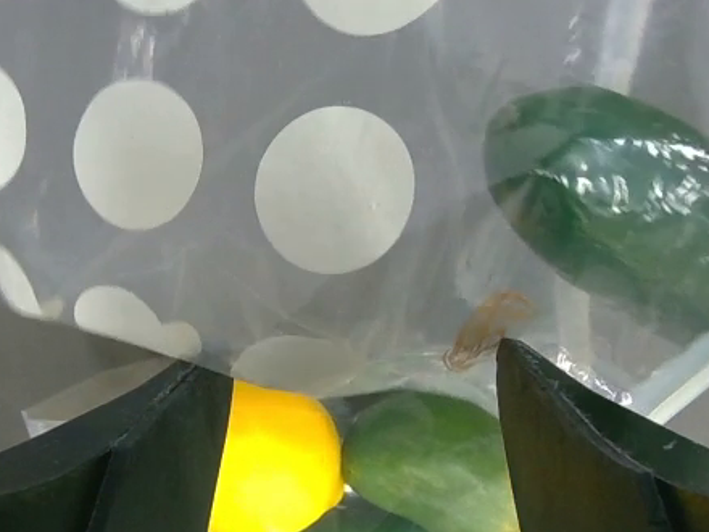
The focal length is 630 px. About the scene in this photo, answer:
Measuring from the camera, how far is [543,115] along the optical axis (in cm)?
11.6

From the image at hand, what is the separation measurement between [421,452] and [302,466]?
0.156 feet

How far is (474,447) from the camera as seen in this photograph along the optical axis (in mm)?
249

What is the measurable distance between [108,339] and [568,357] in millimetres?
192

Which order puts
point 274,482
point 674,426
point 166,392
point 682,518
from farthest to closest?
point 674,426 > point 274,482 > point 166,392 > point 682,518

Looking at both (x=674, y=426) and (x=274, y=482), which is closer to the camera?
(x=274, y=482)

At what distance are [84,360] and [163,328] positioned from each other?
0.14m

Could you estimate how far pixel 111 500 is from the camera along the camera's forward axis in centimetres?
8.0

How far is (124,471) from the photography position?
0.08 metres

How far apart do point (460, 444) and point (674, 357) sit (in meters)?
0.13

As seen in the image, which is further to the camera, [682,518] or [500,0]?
[500,0]

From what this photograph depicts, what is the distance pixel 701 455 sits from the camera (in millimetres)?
86

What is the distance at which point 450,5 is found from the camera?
113 mm

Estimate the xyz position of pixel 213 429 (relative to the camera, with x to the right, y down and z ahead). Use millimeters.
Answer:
(-29, 34, 129)

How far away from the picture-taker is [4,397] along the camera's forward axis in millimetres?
252

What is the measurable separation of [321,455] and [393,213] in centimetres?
14.0

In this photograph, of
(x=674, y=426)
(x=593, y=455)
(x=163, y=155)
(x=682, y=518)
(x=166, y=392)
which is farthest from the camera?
(x=674, y=426)

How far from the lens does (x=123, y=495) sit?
0.08 meters

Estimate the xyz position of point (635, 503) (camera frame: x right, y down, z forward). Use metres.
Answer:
(0.032, 0.027, 0.070)

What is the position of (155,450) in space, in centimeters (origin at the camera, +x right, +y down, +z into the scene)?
(-3.0, 2.8, 9.5)

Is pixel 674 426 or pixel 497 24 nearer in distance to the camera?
pixel 497 24

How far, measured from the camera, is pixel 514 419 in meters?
0.13

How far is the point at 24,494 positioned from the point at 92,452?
0.02 m
